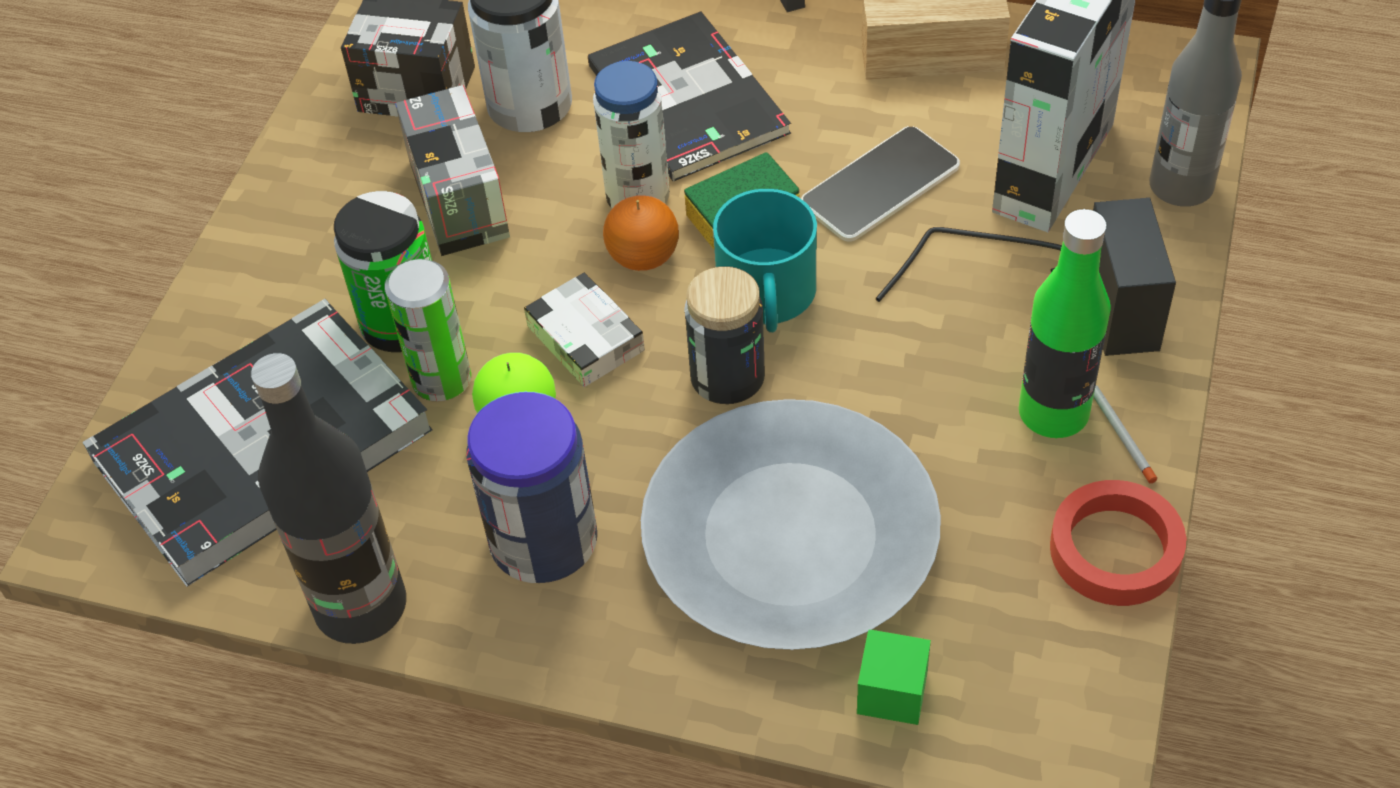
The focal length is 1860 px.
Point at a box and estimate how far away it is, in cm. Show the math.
Pixel: (453, 170)
Edge pixels: (428, 94), (479, 245)
Size in pixels = sqrt((479 - 428)^2 + (245 - 94)^2) = 159 px
Actual size ≈ 15.2 cm
Depth = focal length * actual size / size in pixels = 1860 * 15.2 / 159 = 177.8 cm
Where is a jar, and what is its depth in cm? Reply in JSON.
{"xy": [374, 254], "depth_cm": 154.7}
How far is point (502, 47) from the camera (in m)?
1.722
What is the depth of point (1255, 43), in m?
1.841
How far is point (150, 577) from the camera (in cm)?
151.9
